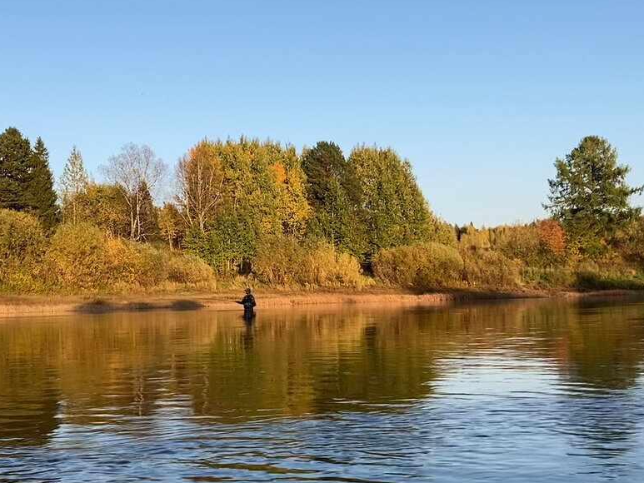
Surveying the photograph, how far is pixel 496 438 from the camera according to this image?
553 inches

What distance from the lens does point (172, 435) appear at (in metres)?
14.3

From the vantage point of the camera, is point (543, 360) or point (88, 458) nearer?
point (88, 458)

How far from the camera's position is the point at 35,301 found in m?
56.5

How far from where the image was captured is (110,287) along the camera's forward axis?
6211cm

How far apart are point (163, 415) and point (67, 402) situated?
2.78 meters

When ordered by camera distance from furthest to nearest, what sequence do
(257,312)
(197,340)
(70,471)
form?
1. (257,312)
2. (197,340)
3. (70,471)

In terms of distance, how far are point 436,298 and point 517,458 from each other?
55061 mm

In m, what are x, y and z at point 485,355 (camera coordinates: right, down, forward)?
(4.78, 3.34, 26.52)

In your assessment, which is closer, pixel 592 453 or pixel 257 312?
pixel 592 453

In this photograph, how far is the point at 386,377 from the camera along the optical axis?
21351 millimetres

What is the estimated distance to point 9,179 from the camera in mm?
76448

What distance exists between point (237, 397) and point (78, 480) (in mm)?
7275

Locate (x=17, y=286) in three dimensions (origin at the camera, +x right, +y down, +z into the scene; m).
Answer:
(-20.80, 3.04, 59.88)

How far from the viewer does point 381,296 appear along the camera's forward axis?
66.4 metres

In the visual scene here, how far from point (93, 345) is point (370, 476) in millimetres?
21418

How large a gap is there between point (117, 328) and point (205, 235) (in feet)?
127

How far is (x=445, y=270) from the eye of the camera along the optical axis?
72.4 meters

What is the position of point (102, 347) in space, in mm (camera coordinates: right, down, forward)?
(-7470, 3624, 30079)

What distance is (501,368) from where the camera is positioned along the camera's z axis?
23.2m

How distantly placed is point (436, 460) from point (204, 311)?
145ft

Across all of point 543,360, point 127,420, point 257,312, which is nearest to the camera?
point 127,420

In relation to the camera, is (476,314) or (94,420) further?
(476,314)
